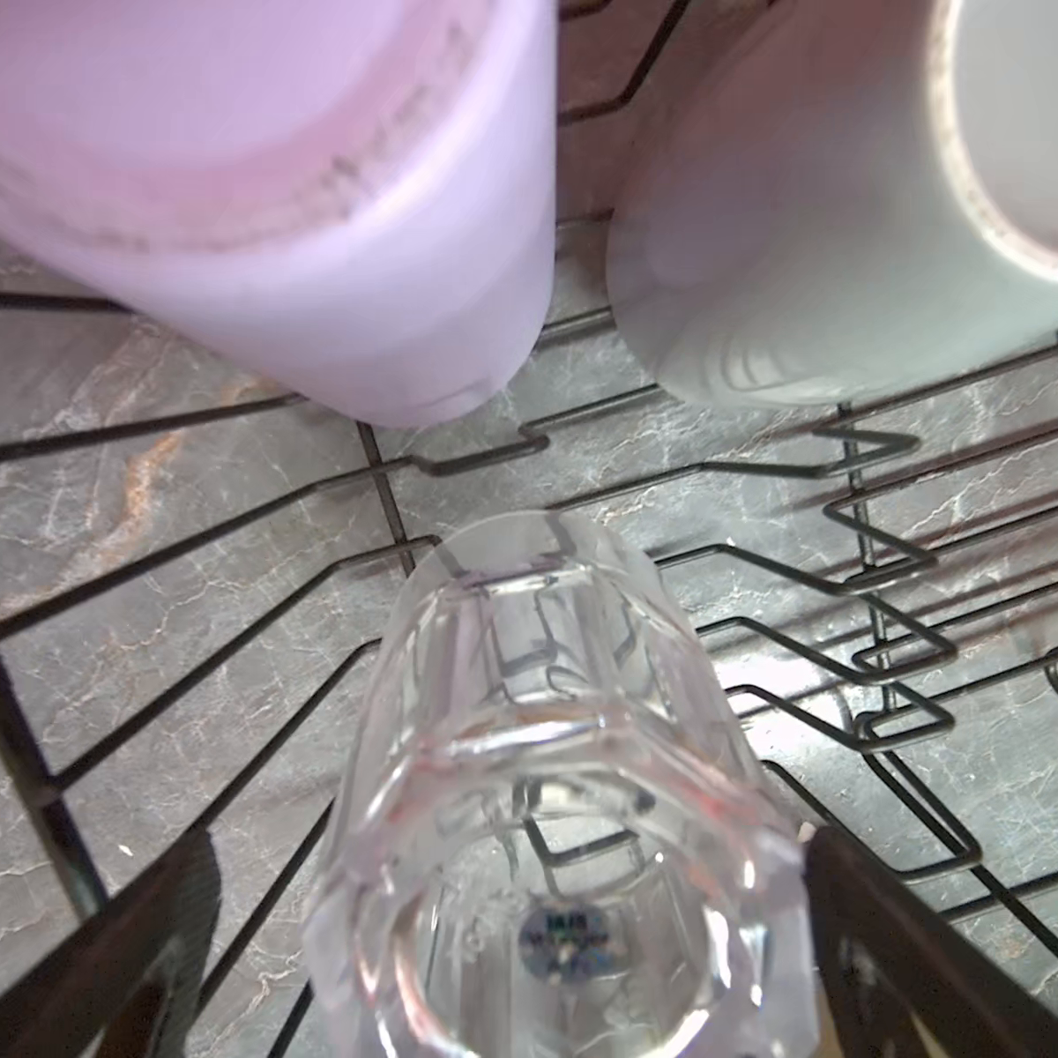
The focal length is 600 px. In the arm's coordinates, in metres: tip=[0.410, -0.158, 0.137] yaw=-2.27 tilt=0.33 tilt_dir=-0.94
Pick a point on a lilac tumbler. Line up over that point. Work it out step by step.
Lilac tumbler: pixel (278, 167)
Spot straight below the gripper: (481, 620)
Gap right in the picture ≈ -0.022 m
Gap up in the picture ≈ 0.084 m
Picture right, in the arm's axes = (cos(yaw), sin(yaw)) = (cos(-2.27), sin(-2.27)) = (-0.644, -0.765)
Picture up, in the arm's axes = (-sin(yaw), cos(yaw)) = (0.765, -0.644)
Move = gap right · picture right + gap up · picture up = -0.022 · (-0.644, -0.765) + 0.084 · (0.765, -0.644) = (0.078, -0.037) m
Goal = tip + move = (0.410, -0.158) + (0.078, -0.037) = (0.488, -0.195) m
Length of the move = √(0.078² + (-0.037)²) = 0.086 m
Already lined up (within 0.02 m)? 0.086 ≥ 0.02, so no
